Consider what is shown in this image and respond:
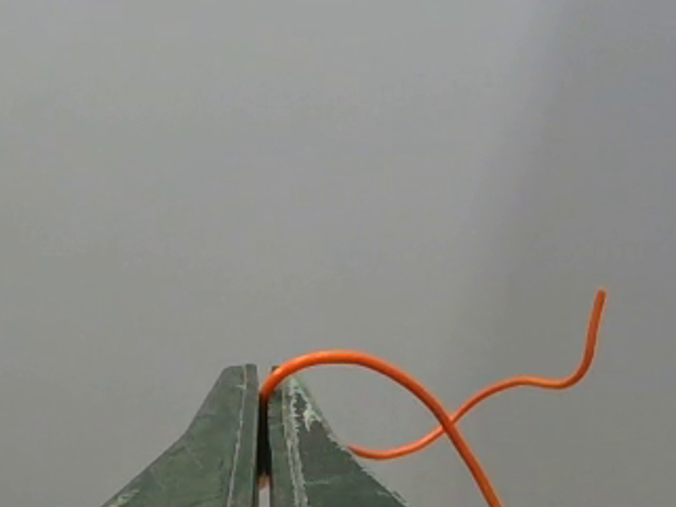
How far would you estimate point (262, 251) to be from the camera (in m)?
0.646

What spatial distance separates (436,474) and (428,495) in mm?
20

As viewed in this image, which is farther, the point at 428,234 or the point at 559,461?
the point at 559,461

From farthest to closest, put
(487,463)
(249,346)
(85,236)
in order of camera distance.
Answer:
(487,463) > (249,346) > (85,236)

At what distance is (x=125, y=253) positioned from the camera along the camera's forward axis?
2.046 ft

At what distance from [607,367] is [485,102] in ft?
0.826

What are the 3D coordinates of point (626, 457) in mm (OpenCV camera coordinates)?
(253, 180, 741)

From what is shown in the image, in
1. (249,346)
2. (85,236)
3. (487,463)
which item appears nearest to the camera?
(85,236)

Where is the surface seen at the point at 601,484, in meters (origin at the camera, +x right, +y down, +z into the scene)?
(0.231, 0.205, 0.740)

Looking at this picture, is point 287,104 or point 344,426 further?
point 344,426

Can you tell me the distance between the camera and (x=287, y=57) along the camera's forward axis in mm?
623

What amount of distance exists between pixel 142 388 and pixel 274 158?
0.683 feet

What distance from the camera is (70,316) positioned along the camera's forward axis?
0.623 metres

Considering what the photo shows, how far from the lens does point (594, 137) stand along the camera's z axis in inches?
26.98

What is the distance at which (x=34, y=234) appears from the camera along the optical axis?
1.994 ft

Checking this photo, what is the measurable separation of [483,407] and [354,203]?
0.208 m

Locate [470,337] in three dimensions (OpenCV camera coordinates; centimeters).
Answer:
(10.8, 7.0, 69.3)

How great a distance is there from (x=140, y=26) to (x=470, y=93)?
0.256 meters

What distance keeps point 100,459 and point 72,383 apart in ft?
0.220

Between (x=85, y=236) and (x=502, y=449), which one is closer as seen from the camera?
(x=85, y=236)

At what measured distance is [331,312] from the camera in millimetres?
665

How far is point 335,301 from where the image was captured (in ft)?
2.181

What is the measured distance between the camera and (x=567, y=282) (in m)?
0.702
